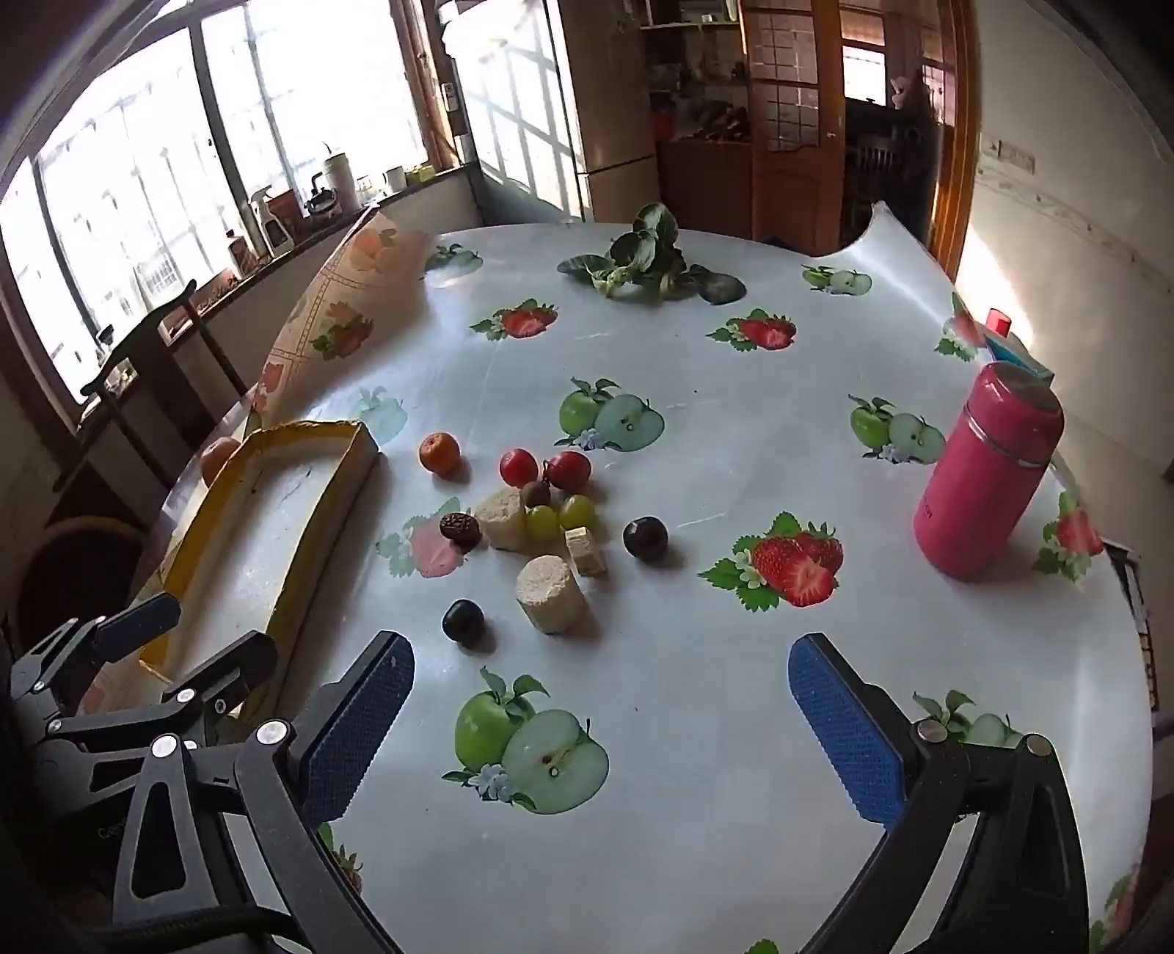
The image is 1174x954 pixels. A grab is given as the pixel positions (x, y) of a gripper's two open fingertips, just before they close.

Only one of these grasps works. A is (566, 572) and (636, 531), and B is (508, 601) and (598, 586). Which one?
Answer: B

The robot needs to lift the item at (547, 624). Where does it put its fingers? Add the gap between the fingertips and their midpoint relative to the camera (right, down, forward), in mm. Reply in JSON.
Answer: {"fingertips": [[493, 612], [613, 581]], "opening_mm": 80, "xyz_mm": [-29, 59, 282]}

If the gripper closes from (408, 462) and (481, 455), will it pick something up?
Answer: Yes

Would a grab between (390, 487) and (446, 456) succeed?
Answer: No

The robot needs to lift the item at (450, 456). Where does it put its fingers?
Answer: [[415, 475], [470, 444]]

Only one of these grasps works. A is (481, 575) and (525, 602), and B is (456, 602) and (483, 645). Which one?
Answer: B

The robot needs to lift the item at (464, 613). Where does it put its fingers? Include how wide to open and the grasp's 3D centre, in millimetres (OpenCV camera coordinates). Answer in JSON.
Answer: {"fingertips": [[427, 636], [507, 614]], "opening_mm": 58, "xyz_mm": [-86, 79, 279]}

